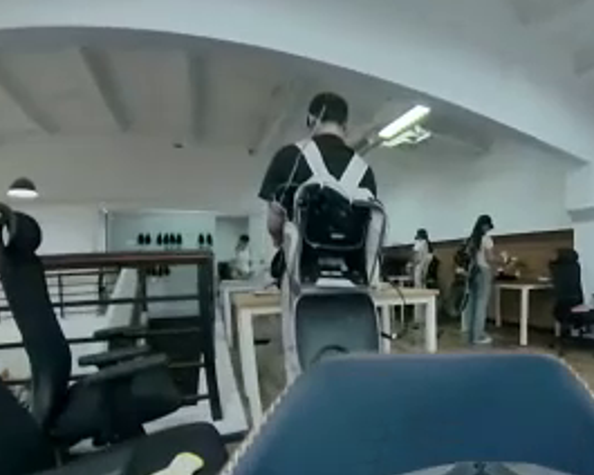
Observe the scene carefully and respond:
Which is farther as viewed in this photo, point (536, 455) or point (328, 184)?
point (328, 184)

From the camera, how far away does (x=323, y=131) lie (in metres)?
1.402

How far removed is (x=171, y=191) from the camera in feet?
18.776

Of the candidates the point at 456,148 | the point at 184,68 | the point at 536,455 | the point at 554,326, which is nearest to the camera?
the point at 536,455

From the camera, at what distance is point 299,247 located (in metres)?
1.202

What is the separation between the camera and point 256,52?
6.303 ft

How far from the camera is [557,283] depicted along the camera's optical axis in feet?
8.506

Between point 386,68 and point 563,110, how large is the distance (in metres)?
1.882

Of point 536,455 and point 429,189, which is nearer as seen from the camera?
point 536,455

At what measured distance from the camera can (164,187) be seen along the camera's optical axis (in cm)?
570.8

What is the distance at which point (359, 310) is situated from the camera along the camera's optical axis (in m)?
1.176

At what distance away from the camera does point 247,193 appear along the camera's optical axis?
6037 millimetres

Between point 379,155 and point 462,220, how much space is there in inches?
99.87

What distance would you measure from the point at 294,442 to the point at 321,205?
996mm

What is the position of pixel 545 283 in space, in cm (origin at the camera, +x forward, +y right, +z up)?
(290.5, 257.7, -43.1)

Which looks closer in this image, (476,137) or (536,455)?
(536,455)

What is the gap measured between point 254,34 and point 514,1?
2.270m

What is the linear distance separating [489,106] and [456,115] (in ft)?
0.868

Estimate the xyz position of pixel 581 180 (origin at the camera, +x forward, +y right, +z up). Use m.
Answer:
(2.625, 2.756, 0.735)

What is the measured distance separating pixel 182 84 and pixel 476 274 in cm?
420.8

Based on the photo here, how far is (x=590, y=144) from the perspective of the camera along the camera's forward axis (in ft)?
8.282

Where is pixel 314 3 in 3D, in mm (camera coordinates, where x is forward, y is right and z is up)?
(1940, -9, 1361)

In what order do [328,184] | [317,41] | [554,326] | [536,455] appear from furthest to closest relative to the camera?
[554,326]
[317,41]
[328,184]
[536,455]
